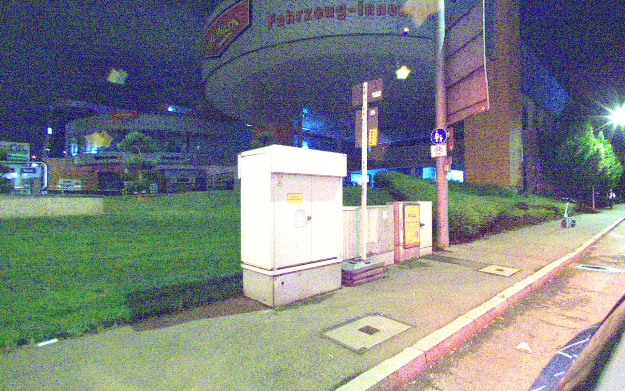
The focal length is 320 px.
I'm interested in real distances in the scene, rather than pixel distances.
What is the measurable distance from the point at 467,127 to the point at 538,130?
14.5m

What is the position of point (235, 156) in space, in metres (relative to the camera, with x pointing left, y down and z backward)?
(12.00, -5.62, -53.53)

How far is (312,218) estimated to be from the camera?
4.34 meters

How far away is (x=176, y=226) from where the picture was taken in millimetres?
6877

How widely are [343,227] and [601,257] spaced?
676cm

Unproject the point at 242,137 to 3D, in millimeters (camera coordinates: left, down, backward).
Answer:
(11198, -8879, -54476)

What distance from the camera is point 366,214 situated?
18.0 feet

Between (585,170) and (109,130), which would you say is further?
(109,130)

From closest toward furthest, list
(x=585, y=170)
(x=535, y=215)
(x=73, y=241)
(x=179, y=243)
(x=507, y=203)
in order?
(x=73, y=241)
(x=179, y=243)
(x=507, y=203)
(x=535, y=215)
(x=585, y=170)

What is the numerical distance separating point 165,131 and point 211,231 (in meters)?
46.4

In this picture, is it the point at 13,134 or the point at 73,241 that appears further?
the point at 13,134

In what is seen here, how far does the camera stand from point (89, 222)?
603 centimetres

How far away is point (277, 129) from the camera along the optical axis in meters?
45.1

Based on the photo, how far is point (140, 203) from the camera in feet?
34.7

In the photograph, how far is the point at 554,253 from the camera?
7394mm

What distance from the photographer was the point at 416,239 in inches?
270

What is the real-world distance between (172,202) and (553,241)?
11642 millimetres

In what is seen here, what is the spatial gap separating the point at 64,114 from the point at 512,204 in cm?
6435

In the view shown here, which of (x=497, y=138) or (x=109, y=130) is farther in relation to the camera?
(x=109, y=130)

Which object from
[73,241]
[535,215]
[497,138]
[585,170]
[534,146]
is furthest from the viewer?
[534,146]

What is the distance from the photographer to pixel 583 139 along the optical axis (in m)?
28.2

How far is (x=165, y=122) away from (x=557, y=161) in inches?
1909

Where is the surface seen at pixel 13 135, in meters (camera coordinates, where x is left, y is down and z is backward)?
(43.10, -7.90, -47.32)
